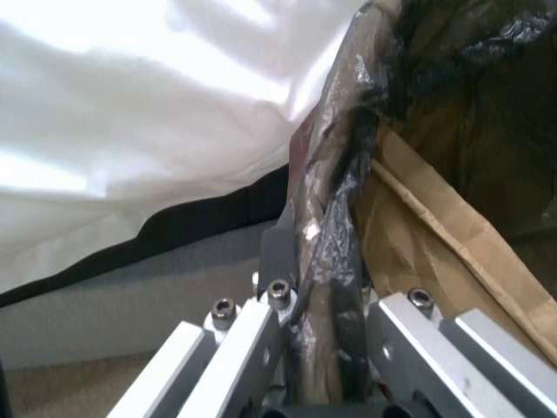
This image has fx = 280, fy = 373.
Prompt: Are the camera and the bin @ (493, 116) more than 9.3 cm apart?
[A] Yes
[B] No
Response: [A]

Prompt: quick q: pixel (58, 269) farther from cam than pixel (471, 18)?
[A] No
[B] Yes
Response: [B]

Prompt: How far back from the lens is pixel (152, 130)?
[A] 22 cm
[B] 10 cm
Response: [A]

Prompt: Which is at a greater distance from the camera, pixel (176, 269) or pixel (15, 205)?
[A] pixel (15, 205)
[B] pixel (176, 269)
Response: [B]

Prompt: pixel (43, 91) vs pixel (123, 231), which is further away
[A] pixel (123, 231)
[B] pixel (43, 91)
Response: [A]

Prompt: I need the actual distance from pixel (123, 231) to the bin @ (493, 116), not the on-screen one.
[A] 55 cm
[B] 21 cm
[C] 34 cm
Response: [C]

